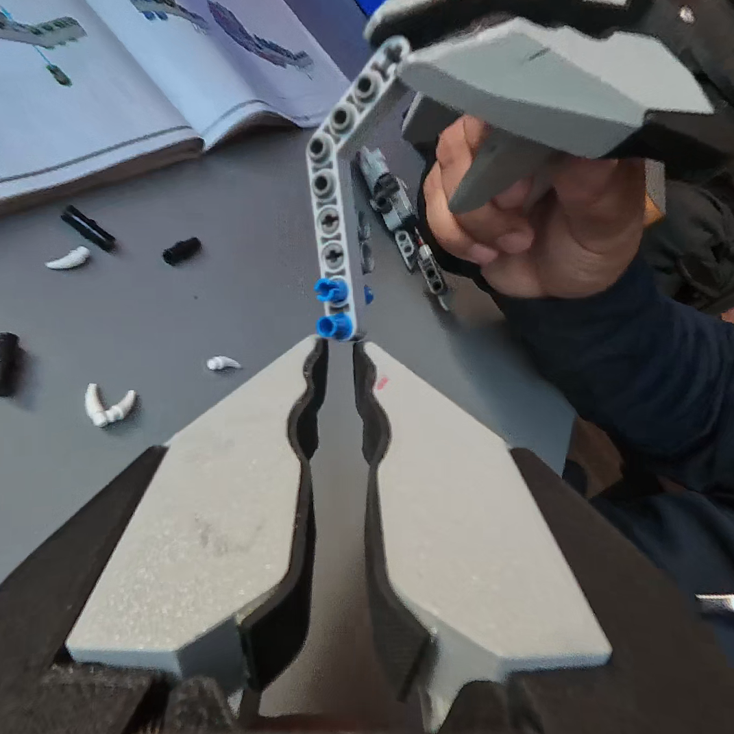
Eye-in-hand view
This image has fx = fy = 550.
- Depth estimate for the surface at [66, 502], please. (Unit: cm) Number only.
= 13.0
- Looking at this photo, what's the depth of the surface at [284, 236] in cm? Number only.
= 24.9
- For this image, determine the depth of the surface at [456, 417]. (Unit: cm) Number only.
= 10.3
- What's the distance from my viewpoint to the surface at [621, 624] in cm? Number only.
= 6.7
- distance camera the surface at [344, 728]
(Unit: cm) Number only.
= 15.1
